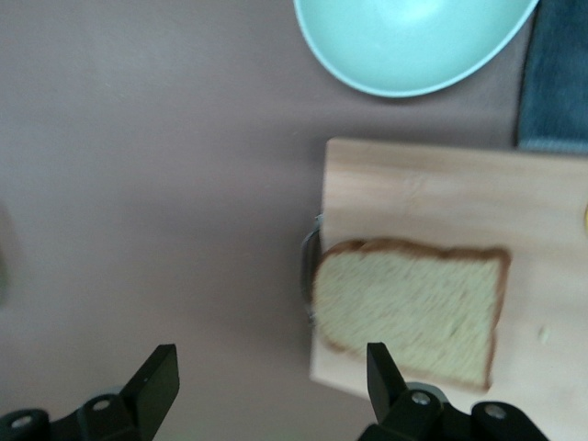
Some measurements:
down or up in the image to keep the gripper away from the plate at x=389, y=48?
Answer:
down
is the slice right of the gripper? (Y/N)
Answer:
Y.
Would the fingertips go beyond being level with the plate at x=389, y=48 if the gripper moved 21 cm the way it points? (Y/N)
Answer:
Y.
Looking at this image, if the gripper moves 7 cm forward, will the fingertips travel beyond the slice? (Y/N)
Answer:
N.
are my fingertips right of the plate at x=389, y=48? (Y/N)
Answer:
N.
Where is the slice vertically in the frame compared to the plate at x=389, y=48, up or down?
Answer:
down
